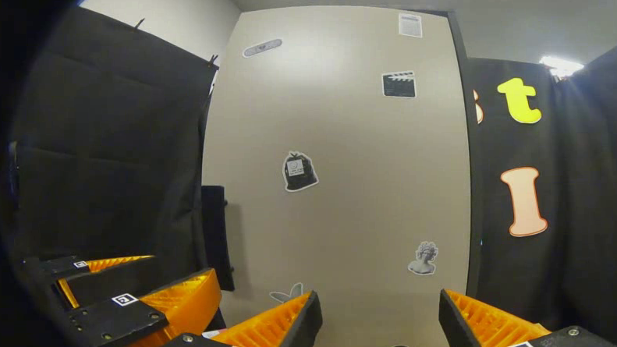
- Pick the farther one: the spot at pixel [428, 17] or the spot at pixel [352, 271].
- Comparing the spot at pixel [352, 271] and the spot at pixel [428, 17], the more distant object is the spot at pixel [428, 17].
- What's the z-distance of the spot at pixel [486, 338] from the camera? In m, please.
- The spot at pixel [486, 338] is at a depth of 0.064 meters.
- What's the length of the vector from the spot at pixel [360, 196] to the spot at pixel [352, 271]? In m, please.
- The distance from the spot at pixel [360, 196] to the spot at pixel [352, 271] is 0.090 meters.
- Work out how far the spot at pixel [267, 147] is from the camera's viewpoint. In m, please.
- From where the picture was taken, the spot at pixel [267, 147] is about 0.251 meters away.
- At what distance from the camera does the spot at pixel [418, 242] appear? In m, please.
- The range from the camera to the spot at pixel [418, 242] is 0.246 meters.
- How far does the camera sit from the spot at pixel [360, 196]? In m, please.
- As far as I can tell, the spot at pixel [360, 196] is 0.251 meters from the camera.
- What's the distance to the spot at pixel [389, 263] from the camera position? In m, please.
- The spot at pixel [389, 263] appears at a camera distance of 0.242 meters.
